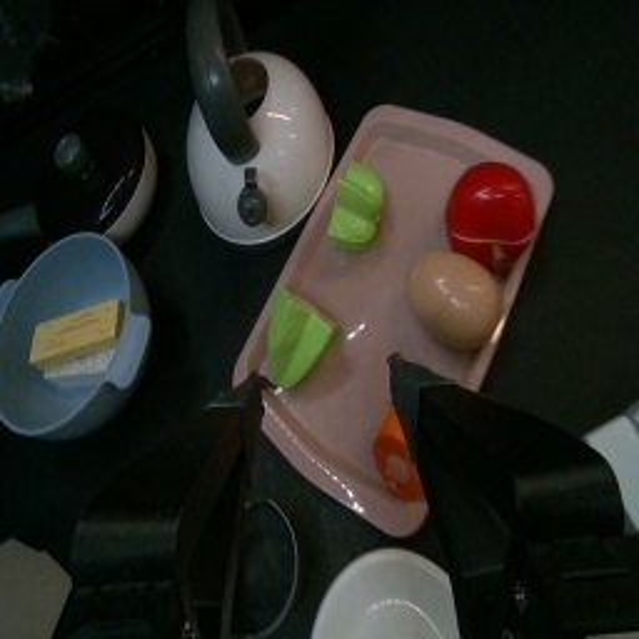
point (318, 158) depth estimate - 12.1 in.
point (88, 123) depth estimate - 14.3 in.
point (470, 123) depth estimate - 12.4 in.
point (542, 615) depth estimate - 2.6 in.
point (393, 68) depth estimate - 13.9 in.
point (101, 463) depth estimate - 11.8 in.
